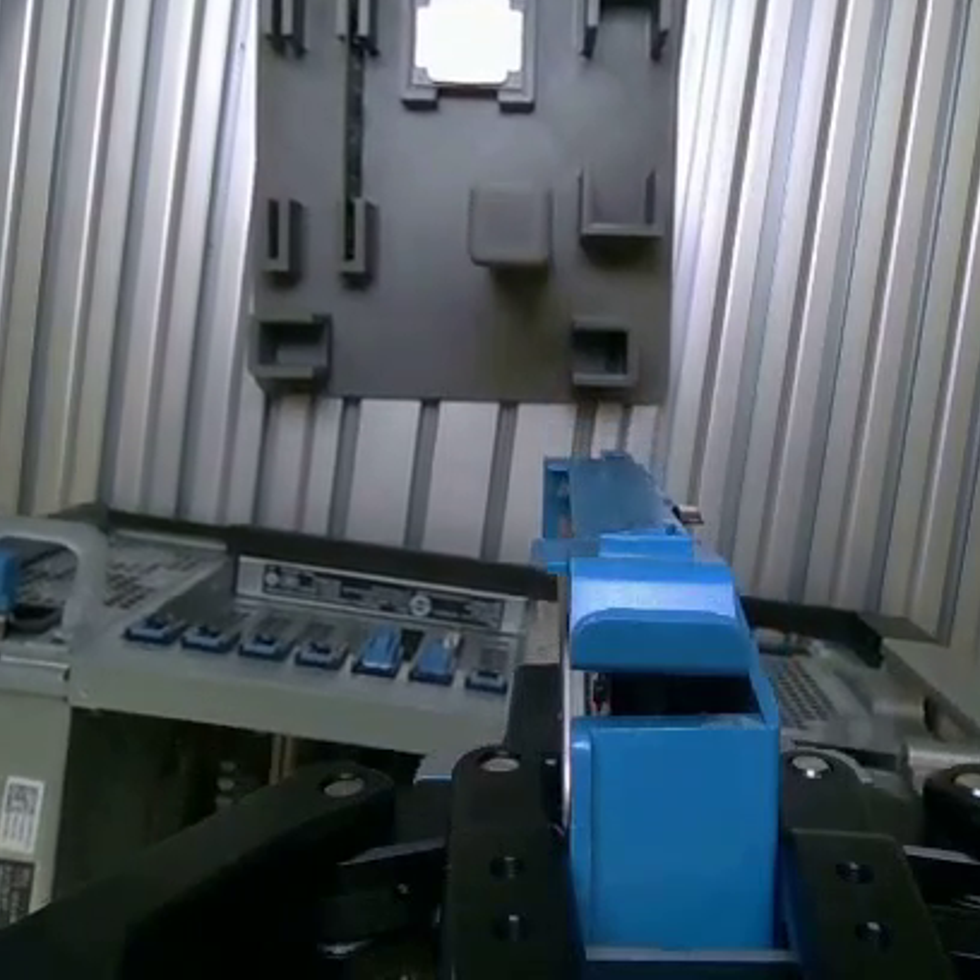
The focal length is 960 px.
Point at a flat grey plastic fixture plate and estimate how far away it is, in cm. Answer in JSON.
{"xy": [431, 318], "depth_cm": 47.6}
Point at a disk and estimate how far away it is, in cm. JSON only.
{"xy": [668, 789], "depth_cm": 10.3}
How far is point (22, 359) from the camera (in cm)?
47.6
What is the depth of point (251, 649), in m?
0.334
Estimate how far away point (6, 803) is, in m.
0.319
